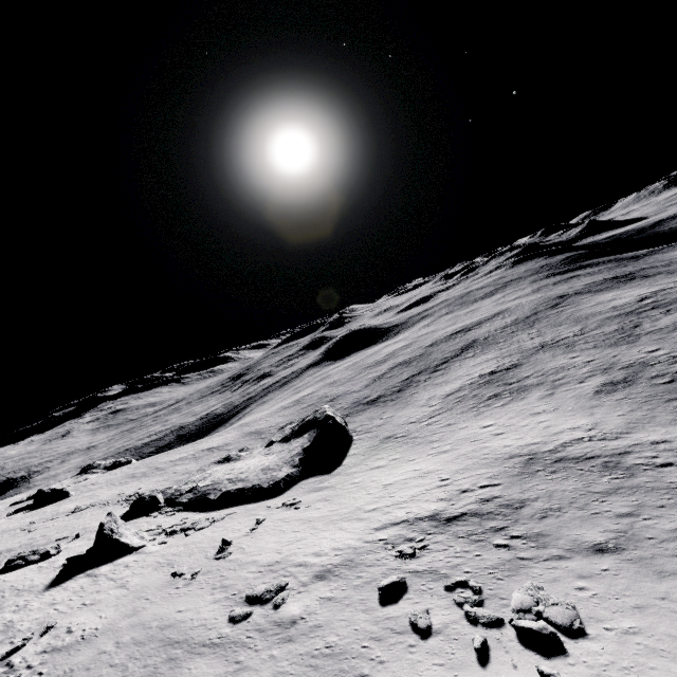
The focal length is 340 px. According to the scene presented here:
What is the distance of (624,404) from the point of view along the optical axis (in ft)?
91.4

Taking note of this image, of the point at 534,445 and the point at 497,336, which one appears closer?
the point at 534,445

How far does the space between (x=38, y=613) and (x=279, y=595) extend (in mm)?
13852

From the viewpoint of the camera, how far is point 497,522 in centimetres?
1844

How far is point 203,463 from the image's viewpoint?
5969 cm

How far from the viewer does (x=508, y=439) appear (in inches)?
1126

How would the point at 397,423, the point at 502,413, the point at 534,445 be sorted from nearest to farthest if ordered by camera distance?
1. the point at 534,445
2. the point at 502,413
3. the point at 397,423

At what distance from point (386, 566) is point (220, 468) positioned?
39.5 m

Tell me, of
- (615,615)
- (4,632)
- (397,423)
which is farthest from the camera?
(397,423)

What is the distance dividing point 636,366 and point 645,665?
32633 millimetres

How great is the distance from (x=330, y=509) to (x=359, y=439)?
2315 centimetres

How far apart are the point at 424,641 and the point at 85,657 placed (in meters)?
14.5

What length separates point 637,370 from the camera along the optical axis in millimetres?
32906

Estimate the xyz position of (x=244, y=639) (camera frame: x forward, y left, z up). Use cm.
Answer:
(1379, 381, -1226)

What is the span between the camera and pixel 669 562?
13148 mm

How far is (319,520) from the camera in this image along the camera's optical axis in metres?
24.3

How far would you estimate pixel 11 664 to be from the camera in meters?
14.8

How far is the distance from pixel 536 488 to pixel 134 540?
28.5m

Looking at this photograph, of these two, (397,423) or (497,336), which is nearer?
(397,423)

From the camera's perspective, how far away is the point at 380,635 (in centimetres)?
1258

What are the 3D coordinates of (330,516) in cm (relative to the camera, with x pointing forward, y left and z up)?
(2469, 58, -1300)

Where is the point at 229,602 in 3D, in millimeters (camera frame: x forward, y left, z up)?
(16453, 5322, -12828)

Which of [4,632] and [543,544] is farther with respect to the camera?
[4,632]
